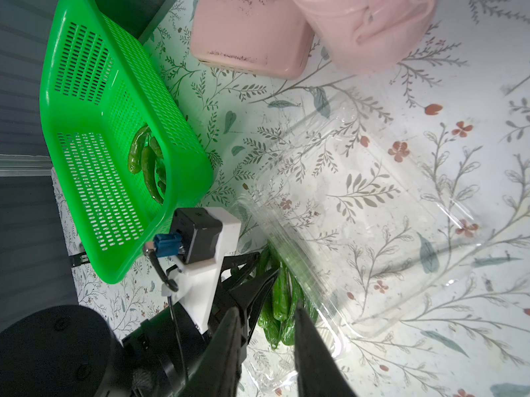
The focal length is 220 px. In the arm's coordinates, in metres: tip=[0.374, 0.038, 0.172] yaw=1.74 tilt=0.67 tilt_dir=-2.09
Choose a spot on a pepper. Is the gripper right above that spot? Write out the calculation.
Pepper: at (136, 146)
Spot straight below the gripper: (352, 238)
Offset right in the picture ≈ -0.359 m
Offset up in the picture ≈ 0.111 m
Picture right, in the arm's axes = (cos(yaw), sin(yaw)) = (cos(1.74), sin(1.74)) = (-0.168, 0.986)
Picture up, in the arm's axes = (-sin(yaw), cos(yaw)) = (-0.986, -0.168)
Move = offset right · picture right + offset up · picture up = -0.359 · (-0.168, 0.986) + 0.111 · (-0.986, -0.168) = (-0.049, -0.373) m
New position = tip + move = (0.374, 0.038) + (-0.049, -0.373) = (0.325, -0.335) m
Distance to move = √((-0.049)² + (-0.373)²) = 0.376 m
Lined up (within 0.02 m)? 0.376 ≥ 0.02, so no
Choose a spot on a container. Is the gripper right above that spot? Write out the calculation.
Container: at (357, 211)
Spot straight below the gripper: (352, 238)
Offset right in the picture ≈ 0.005 m
Offset up in the picture ≈ 0.028 m
Picture right, in the arm's axes = (cos(yaw), sin(yaw)) = (cos(1.74), sin(1.74)) = (-0.168, 0.986)
Picture up, in the arm's axes = (-sin(yaw), cos(yaw)) = (-0.986, -0.168)
Move = offset right · picture right + offset up · picture up = 0.005 · (-0.168, 0.986) + 0.028 · (-0.986, -0.168) = (-0.028, 0.000) m
New position = tip + move = (0.374, 0.038) + (-0.028, 0.000) = (0.346, 0.038) m
Distance to move = √((-0.028)² + 0.000²) = 0.028 m
Lined up (within 0.02 m)? 0.028 ≥ 0.02, so no
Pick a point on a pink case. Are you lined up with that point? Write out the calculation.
Pink case: at (251, 36)
Spot straight below the gripper: (352, 238)
Offset right in the picture ≈ -0.104 m
Offset up in the picture ≈ 0.204 m
Picture right, in the arm's axes = (cos(yaw), sin(yaw)) = (cos(1.74), sin(1.74)) = (-0.168, 0.986)
Picture up, in the arm's axes = (-sin(yaw), cos(yaw)) = (-0.986, -0.168)
Move = offset right · picture right + offset up · picture up = -0.104 · (-0.168, 0.986) + 0.204 · (-0.986, -0.168) = (-0.184, -0.137) m
New position = tip + move = (0.374, 0.038) + (-0.184, -0.137) = (0.190, -0.099) m
Distance to move = √((-0.184)² + (-0.137)²) = 0.229 m
Lined up (within 0.02 m)? 0.229 ≥ 0.02, so no
